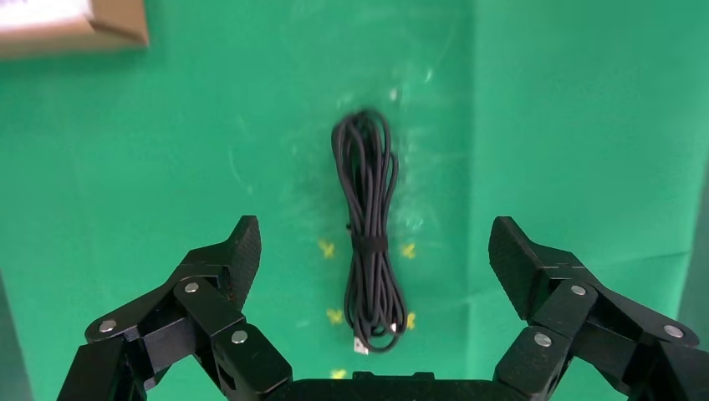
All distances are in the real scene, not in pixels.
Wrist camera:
A straight line from point (x=528, y=130) to point (x=550, y=140) would be 17 mm long.
A straight line from point (x=527, y=195) to point (x=120, y=98) would be 322 mm long.
A straight line from point (x=367, y=203) to point (x=261, y=377) would be 192 mm long.
The estimated depth of point (x=193, y=188) from the camera is 298 mm.
In terms of distance to the camera, between point (x=261, y=377) and point (x=120, y=98) the larger belongs to point (x=120, y=98).
Along the camera's viewing axis, point (x=528, y=130) is 252 mm out.
In this image, the depth of point (x=550, y=140) is roughly 251 mm.
